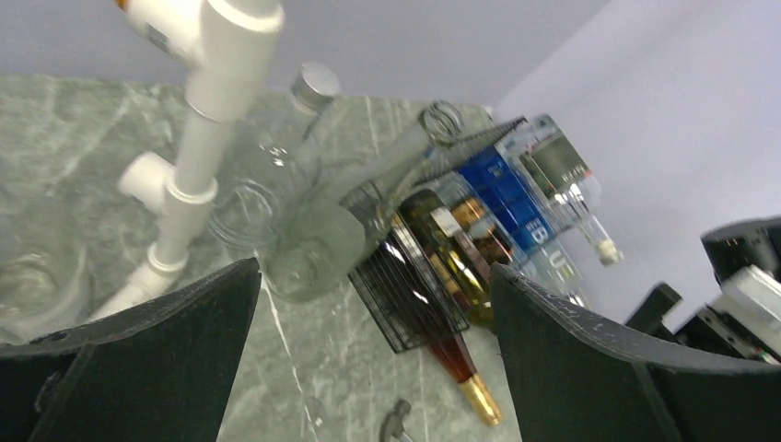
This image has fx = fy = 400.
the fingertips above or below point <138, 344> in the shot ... above
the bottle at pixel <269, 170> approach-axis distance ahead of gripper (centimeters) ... 19.0
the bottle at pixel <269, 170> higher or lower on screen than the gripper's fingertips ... higher
